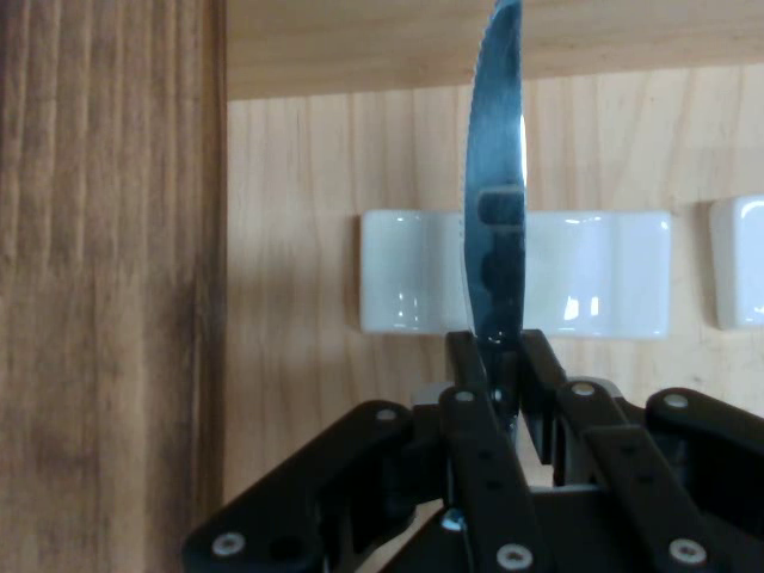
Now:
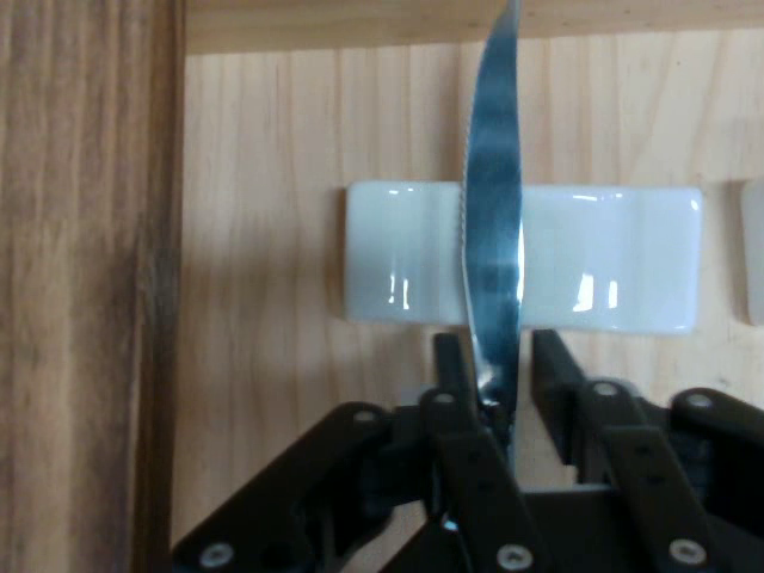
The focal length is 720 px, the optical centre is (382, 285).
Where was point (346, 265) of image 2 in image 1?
[361, 284]
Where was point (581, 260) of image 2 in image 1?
[567, 276]
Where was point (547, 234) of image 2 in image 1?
[536, 254]
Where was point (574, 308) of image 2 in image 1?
[562, 317]
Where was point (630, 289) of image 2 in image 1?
[610, 301]
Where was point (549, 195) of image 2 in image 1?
[538, 219]
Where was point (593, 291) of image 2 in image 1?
[578, 303]
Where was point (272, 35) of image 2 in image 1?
[293, 83]
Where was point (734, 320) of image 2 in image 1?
[705, 325]
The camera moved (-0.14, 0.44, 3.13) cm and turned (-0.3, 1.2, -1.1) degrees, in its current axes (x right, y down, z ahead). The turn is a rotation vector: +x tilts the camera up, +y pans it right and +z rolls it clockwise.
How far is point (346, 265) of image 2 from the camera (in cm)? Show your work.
In image 1: (361, 284)
Lens distortion: small
Without the rotation = (361, 284) rotated by (0.3, -1.2, 1.1) degrees = (346, 280)
Parallax in y = 280 - 265 = 15 px
Pixels from centre = 280 - 285 = -5 px
Depth = (focal length · move down - pixels from centre · move ahead) / parallax = (720 · 0.44 - (-5) · 3.13) / 15 = (316.8 - (-15.65)) / 15 = 332.45 / 15 = 22.2 cm
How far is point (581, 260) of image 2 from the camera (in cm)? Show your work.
In image 1: (567, 276)
Lens distortion: small
Without the rotation = (567, 276) rotated by (0.3, -1.2, 1.1) degrees = (551, 276)
Parallax in x = 551 - 581 = -30 px
Pixels from centre = 551 - 382 = 169 px
Depth = (focal length · move right - pixels from centre · move ahead) / parallax = (720 · (-0.14) - 169 · 3.13) / (-30) = (-100.8 - 528.97) / (-30) = -629.77 / (-30) = 21.0 cm
